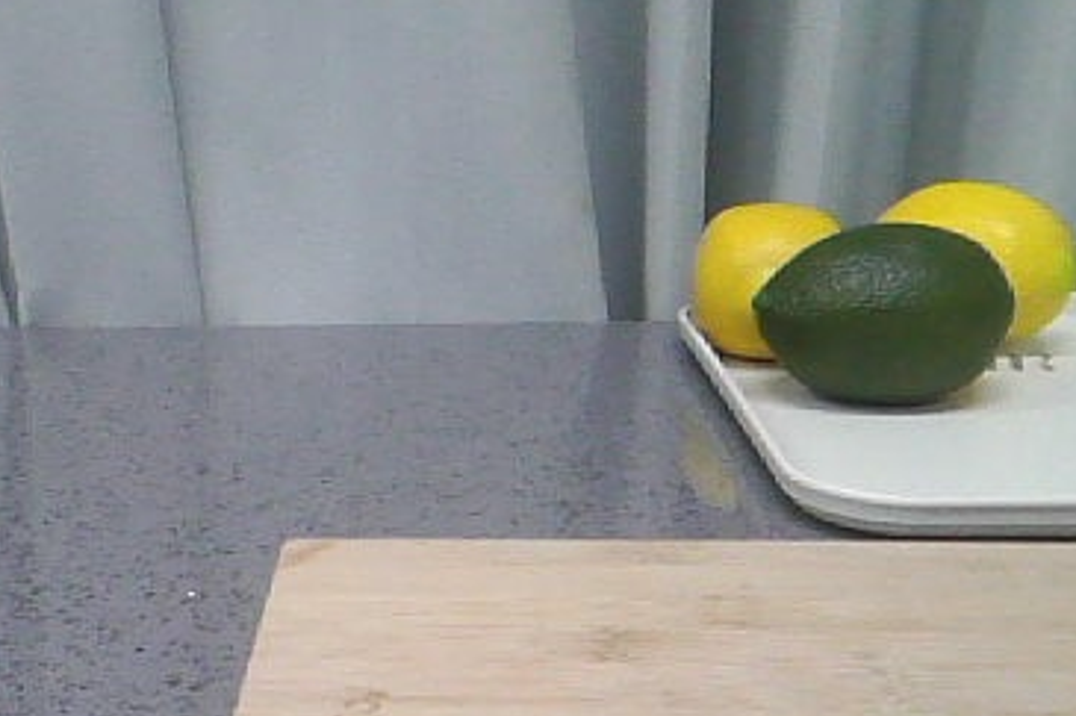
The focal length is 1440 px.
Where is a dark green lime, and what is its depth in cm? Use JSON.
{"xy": [885, 313], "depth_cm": 49.8}
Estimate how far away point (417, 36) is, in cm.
63.7
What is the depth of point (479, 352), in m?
0.637
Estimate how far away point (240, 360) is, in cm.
63.0
